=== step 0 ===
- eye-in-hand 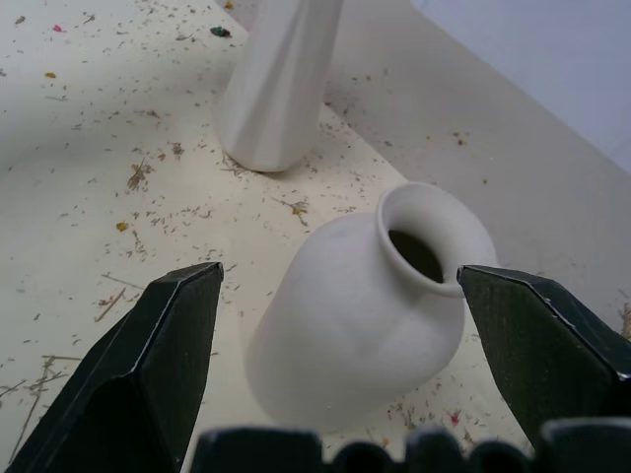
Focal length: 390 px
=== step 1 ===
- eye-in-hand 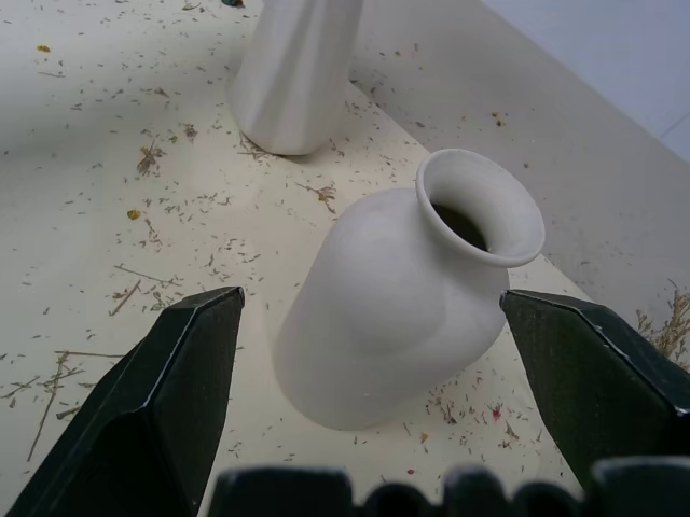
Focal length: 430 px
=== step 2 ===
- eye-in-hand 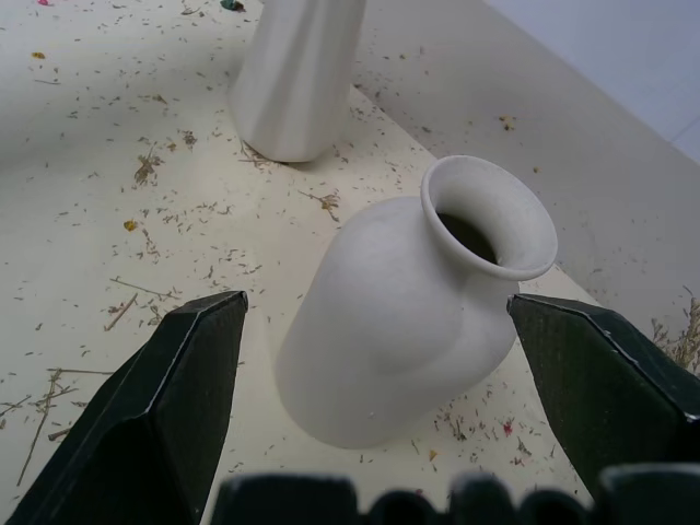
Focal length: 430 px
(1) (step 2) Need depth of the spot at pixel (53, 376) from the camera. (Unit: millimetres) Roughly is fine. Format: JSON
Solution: {"result_mm": 182}
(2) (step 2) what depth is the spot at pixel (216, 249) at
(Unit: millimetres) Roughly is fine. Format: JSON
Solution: {"result_mm": 244}
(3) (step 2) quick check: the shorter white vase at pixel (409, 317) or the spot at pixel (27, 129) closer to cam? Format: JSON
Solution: {"result": "shorter white vase at pixel (409, 317)"}
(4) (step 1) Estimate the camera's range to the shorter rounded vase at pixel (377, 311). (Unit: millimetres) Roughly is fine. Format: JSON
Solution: {"result_mm": 137}
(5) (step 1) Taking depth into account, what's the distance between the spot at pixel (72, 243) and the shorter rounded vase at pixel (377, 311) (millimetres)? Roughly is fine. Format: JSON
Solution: {"result_mm": 171}
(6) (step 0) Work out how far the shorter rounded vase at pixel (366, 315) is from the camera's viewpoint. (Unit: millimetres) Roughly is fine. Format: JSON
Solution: {"result_mm": 128}
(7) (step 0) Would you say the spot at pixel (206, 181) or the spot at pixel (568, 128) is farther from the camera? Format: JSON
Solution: {"result": "spot at pixel (568, 128)"}
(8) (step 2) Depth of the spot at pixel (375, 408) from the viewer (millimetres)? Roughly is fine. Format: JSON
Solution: {"result_mm": 156}
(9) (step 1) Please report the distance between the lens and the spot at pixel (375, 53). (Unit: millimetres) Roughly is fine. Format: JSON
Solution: {"result_mm": 436}
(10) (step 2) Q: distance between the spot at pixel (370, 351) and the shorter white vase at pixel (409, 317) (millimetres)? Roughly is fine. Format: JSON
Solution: {"result_mm": 20}
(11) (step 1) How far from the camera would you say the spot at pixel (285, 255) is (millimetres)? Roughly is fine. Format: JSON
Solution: {"result_mm": 259}
